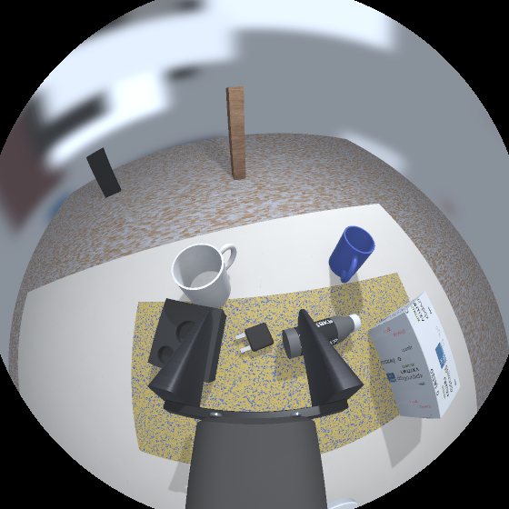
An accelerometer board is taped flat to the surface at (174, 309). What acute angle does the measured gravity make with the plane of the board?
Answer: About 90 deg
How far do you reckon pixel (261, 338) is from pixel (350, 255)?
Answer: About 20 cm
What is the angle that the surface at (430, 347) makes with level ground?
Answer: About 0 deg
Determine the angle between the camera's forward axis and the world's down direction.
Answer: About 37 deg
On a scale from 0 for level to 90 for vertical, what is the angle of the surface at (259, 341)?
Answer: About 1 deg
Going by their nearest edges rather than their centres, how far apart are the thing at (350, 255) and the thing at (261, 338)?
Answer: About 15 cm
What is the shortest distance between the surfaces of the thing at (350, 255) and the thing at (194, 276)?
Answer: About 19 cm
